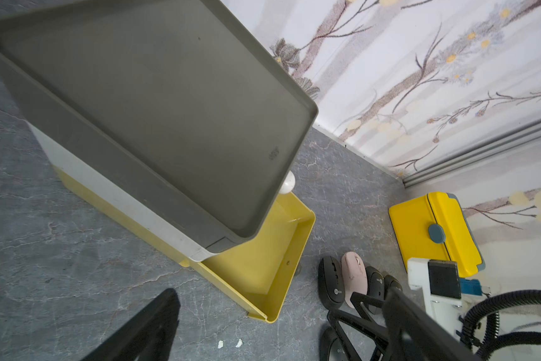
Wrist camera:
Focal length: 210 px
the black mouse seen at (331, 291) lateral offset relative to the gripper	Right: 106 millimeters
fingertips → the pink mouse seen at (353, 266)	436 millimeters
forward gap from the fingertips along the gripper's axis to the black mouse seen at (331, 291)	217 millimeters
